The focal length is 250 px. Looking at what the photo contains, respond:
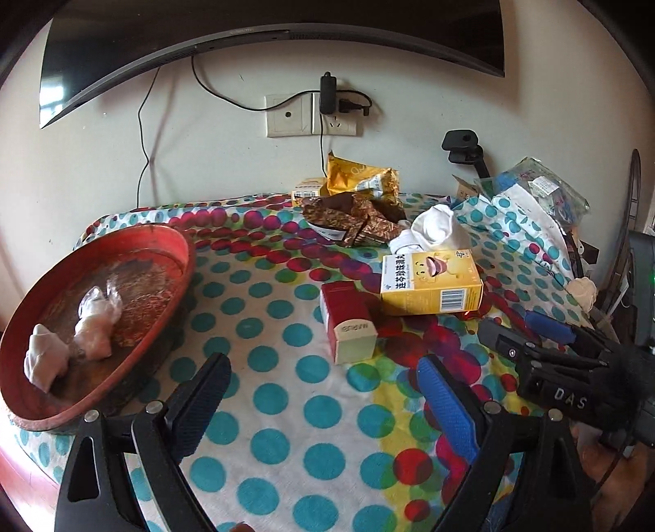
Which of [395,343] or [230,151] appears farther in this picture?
[230,151]

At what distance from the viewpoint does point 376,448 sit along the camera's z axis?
0.412 feet

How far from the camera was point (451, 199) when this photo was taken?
45.9cm

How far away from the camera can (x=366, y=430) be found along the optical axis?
0.446 feet

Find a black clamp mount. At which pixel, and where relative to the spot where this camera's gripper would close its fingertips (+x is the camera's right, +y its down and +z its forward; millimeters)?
(463, 147), offset (267, -291, 244)

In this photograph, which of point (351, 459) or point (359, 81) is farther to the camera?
point (359, 81)

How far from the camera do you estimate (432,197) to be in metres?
0.48

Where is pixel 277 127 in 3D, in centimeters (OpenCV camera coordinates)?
(-8.4, -28.4, 39.1)

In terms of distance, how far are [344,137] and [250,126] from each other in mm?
180

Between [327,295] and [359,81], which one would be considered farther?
[359,81]

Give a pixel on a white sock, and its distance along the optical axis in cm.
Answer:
[434, 233], 22.0 cm

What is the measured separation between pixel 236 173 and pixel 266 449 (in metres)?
0.47

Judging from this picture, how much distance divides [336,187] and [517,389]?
12.42 inches

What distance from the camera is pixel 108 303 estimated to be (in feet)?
0.59

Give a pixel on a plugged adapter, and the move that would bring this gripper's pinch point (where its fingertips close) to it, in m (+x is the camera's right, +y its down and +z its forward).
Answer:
(327, 102), offset (0.007, -0.328, 0.203)

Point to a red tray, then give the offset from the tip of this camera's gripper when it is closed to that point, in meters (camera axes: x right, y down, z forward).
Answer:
(163, 295), offset (-0.172, -0.021, 0.102)

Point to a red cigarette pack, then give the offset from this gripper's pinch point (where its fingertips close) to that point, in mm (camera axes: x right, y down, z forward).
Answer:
[347, 323], offset (17, -7, 40)

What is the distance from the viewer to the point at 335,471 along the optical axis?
0.12 metres

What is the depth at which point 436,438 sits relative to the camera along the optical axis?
0.13m

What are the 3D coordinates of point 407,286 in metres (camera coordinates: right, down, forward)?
(0.068, 0.003, 0.194)

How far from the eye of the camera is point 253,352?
0.18 m

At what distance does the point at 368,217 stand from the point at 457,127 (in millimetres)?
389

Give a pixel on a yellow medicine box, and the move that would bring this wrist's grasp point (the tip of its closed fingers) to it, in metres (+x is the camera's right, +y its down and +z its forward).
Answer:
(429,282), offset (0.086, -0.035, 0.060)
